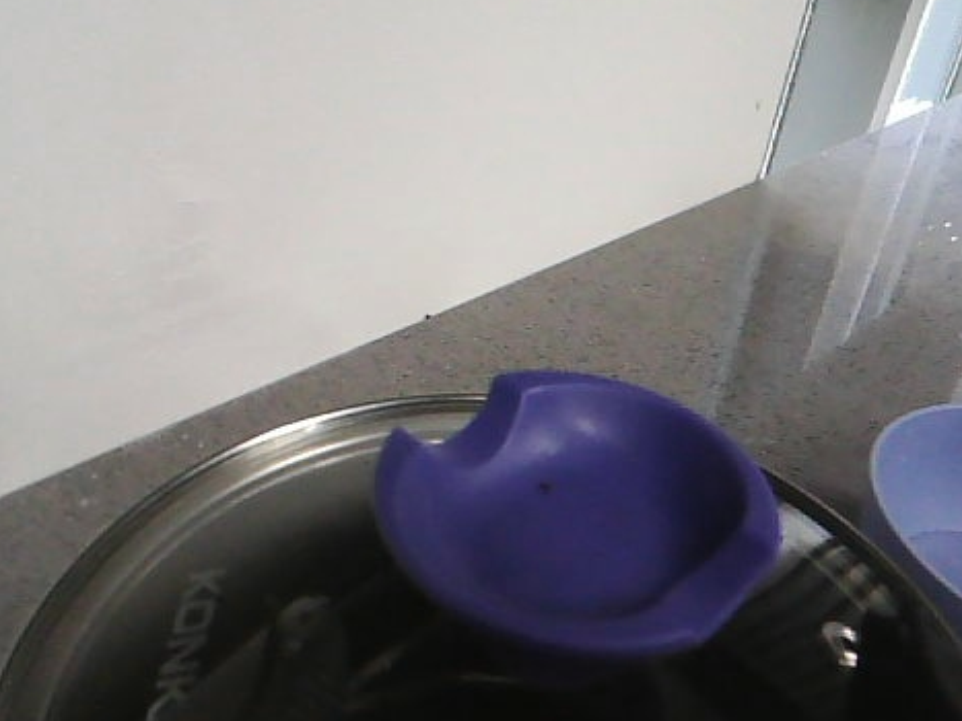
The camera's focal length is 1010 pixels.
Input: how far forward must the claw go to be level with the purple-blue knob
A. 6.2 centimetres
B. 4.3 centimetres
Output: B
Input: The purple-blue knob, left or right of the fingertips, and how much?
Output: Left by 0.4 centimetres.
